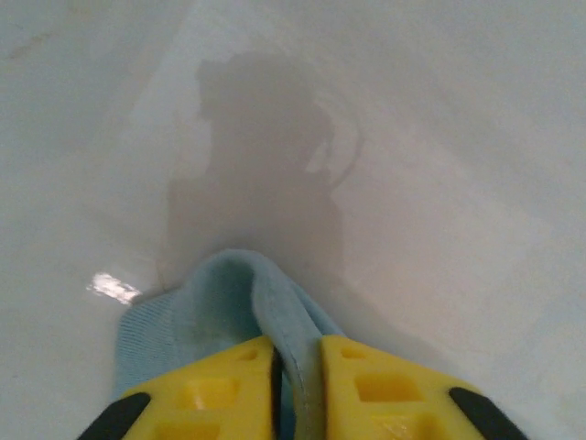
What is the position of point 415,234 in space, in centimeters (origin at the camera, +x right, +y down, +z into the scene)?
(3.7, 0.4, 10.9)

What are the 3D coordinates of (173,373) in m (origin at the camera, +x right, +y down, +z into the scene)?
(-0.024, 0.031, 0.071)

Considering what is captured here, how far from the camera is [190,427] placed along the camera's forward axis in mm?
58

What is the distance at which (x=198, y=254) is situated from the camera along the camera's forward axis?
4.10 inches

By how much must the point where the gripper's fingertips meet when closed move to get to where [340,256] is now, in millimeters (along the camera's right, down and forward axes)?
(13, -24, 15)

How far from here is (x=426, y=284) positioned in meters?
0.115

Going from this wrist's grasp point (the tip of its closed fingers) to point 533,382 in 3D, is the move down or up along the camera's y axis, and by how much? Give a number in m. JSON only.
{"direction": "down", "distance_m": 0.026}

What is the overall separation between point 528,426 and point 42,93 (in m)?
0.196

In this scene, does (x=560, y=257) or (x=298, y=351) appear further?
(x=560, y=257)

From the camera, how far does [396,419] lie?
0.058 metres

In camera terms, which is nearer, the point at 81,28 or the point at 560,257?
the point at 81,28

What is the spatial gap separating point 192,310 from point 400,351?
71 millimetres

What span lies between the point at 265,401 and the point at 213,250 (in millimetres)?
51

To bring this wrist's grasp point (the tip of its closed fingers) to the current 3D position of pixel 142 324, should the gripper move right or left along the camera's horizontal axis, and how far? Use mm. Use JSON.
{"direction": "left", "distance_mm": 46}

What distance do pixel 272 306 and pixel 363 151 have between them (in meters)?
0.049

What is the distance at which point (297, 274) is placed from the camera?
10.9 centimetres

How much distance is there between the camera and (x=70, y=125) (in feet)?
0.297

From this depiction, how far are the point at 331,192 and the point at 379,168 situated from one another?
0.015 meters

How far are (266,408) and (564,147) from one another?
110 mm

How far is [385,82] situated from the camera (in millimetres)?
95

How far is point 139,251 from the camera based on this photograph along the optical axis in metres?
0.102

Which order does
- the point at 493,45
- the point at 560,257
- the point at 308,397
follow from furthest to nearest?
the point at 560,257 > the point at 493,45 > the point at 308,397

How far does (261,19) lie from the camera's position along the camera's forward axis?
0.088 metres

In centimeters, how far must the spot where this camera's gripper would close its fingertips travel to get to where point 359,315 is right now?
3.0

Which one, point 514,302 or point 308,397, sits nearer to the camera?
point 308,397

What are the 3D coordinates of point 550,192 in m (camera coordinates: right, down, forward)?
(0.079, -0.008, 0.110)

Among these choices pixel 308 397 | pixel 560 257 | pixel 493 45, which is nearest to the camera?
pixel 308 397
